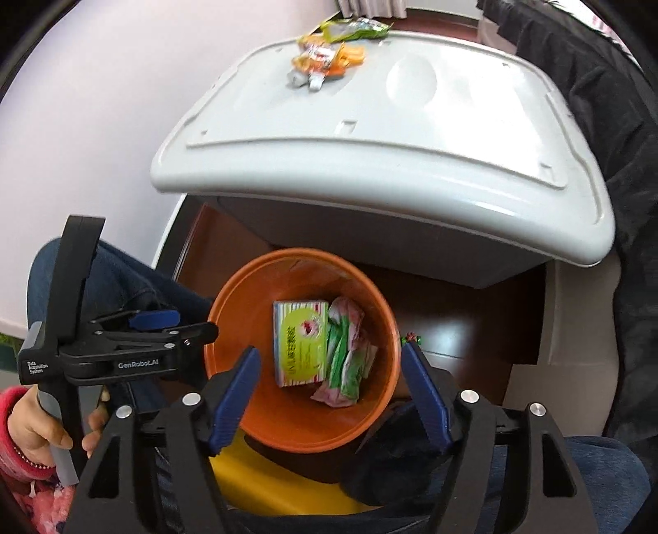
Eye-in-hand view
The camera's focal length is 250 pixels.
1. Find the depth of the spot at column 534, row 347. Answer in millimetres. A rough figure will do.
about 376 mm
2. Find the depth of the spot at column 265, row 324. Answer in millimetres. A rough figure will do.
about 413 mm
3. How far is the spot at column 309, row 478 from where the picture was taken in millimetres? A rough figure will do.
about 286 mm
4. How far back from the lens is the spot at column 477, row 254 in millimetres? A rough figure will do.
about 295 mm
5. Guess how far the spot at column 511, row 318 is from the lens. Answer in millimetres. A rough figure will do.
about 450 mm
6. Depth of the spot at column 527, row 391 from the viewer in millimetres? A rough figure will do.
about 328 mm
7. The spot at column 495, row 164 is how far from the camera in millimetres? A rough figure will do.
about 183 mm
